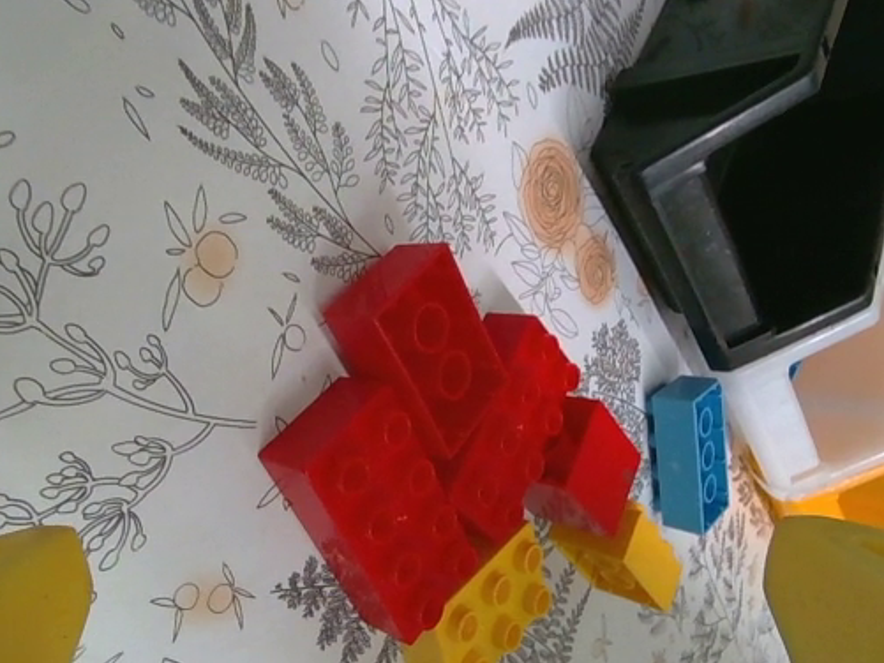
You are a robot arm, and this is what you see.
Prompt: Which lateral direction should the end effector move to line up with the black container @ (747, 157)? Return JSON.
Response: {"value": "right"}

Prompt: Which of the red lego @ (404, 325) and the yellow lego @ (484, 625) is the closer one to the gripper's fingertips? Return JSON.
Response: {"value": "red lego"}

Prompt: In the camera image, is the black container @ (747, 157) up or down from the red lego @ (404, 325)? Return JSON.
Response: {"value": "up"}

